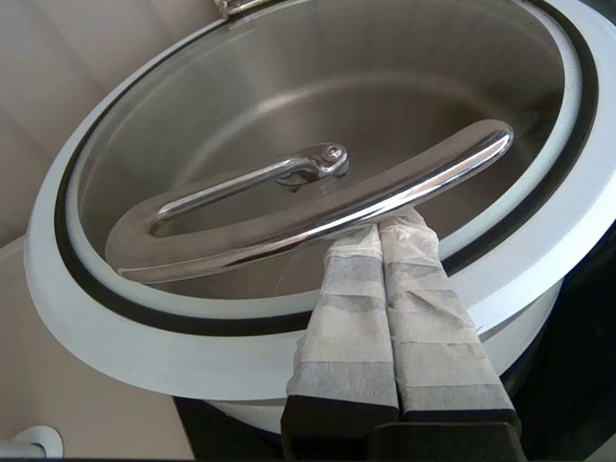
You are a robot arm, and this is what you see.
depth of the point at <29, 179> roughly 43.9 centimeters
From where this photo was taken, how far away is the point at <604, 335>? roughly 27.6 centimeters
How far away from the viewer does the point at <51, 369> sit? roughly 36.8 centimeters
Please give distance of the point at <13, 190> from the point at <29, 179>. roughly 1.8 centimeters
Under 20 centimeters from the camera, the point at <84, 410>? nope
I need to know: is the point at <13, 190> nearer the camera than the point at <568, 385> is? nope
